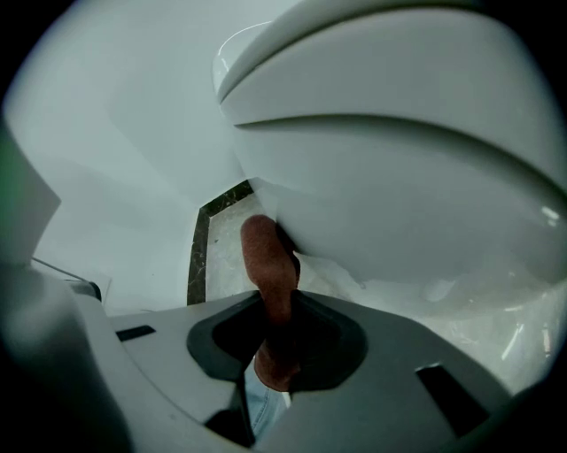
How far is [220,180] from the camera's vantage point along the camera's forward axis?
65.6 centimetres

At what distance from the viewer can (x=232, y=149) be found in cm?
57.1

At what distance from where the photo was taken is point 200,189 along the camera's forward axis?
65.6 cm

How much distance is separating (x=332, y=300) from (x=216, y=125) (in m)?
0.71

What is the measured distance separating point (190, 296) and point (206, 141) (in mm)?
663

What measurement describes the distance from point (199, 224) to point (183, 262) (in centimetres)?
24.8

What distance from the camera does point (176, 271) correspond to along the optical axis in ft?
1.40

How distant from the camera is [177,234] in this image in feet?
1.70

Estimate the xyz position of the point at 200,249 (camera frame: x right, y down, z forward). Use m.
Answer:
(-0.406, 0.126, 0.583)

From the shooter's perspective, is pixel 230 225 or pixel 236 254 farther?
pixel 230 225

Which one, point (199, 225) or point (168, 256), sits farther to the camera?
point (199, 225)

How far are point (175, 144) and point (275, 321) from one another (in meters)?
0.77

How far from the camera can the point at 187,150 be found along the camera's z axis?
1.654 ft

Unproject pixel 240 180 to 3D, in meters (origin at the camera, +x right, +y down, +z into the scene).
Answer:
(-0.239, -0.241, 0.691)

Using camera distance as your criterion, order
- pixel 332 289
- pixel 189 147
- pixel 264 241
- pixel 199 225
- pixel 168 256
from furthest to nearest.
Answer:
pixel 199 225 > pixel 189 147 > pixel 168 256 > pixel 332 289 > pixel 264 241

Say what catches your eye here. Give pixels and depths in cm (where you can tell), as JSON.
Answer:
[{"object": "grey floor", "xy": [221, 265], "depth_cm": 53.5}, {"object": "red-brown cloth", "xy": [265, 253], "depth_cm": 8.0}, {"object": "toilet", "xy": [399, 177]}]

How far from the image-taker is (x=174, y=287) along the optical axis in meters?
0.38

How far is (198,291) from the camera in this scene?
0.45 m
